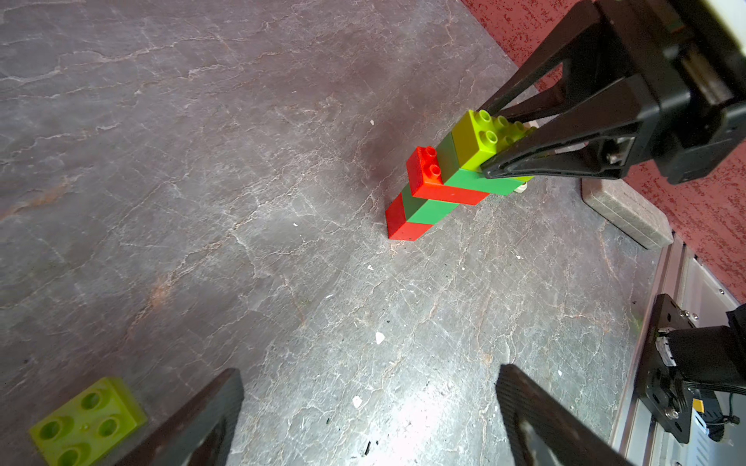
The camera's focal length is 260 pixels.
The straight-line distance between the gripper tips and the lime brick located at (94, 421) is 16 cm.
